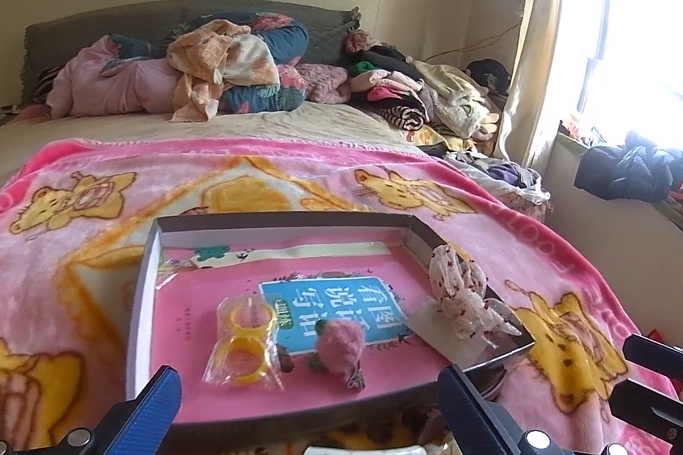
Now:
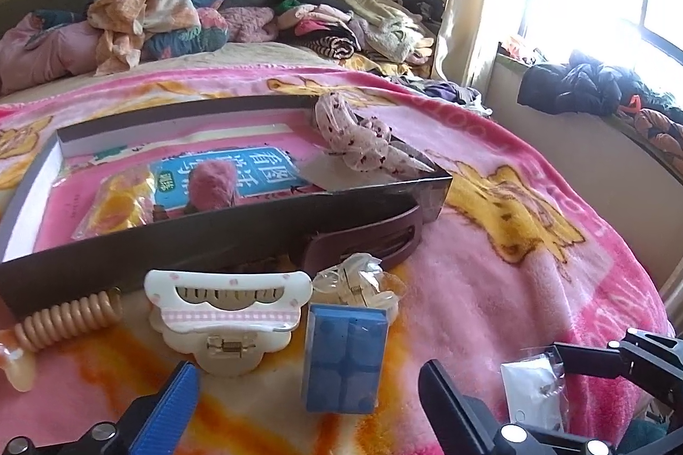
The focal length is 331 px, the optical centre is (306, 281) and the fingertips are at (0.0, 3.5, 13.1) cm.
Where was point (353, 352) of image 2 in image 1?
out of view
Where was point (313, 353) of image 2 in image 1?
out of view
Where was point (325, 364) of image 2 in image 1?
out of view
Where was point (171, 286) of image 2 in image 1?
out of view
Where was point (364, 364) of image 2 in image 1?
out of view
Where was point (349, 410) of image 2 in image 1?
out of view
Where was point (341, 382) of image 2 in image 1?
out of view
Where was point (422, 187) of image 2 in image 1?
[512, 356]
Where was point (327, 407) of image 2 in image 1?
out of view
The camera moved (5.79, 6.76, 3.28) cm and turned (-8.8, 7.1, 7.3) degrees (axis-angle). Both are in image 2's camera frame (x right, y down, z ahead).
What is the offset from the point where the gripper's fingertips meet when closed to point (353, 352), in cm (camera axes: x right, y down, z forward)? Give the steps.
Same point in image 1: out of view, so can't triangulate
Depth by eye ≈ 12.1 cm
Right of the camera = (x − centre x) × depth / focal length = (353 − 306) × 12.1 / 331 = 1.7 cm
Down from the camera = (y − centre y) × depth / focal length = (352 − 281) × 12.1 / 331 = 2.6 cm
From the fingertips = (right, down, depth) − fingertips = (1.7, 2.6, 12.1) − (0.0, 3.5, 13.1) = (1.7, -0.9, -1.0) cm
Between the fingers? maybe
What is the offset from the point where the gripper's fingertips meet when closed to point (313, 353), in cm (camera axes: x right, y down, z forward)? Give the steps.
Same point in image 1: out of view, so can't triangulate
Depth by eye ≈ 12.1 cm
Right of the camera = (x − centre x) × depth / focal length = (313 − 306) × 12.1 / 331 = 0.3 cm
Down from the camera = (y − centre y) × depth / focal length = (353 − 281) × 12.1 / 331 = 2.6 cm
From the fingertips = (right, down, depth) − fingertips = (0.3, 2.6, 12.1) − (0.0, 3.5, 13.1) = (0.3, -0.9, -1.0) cm
Between the fingers? maybe
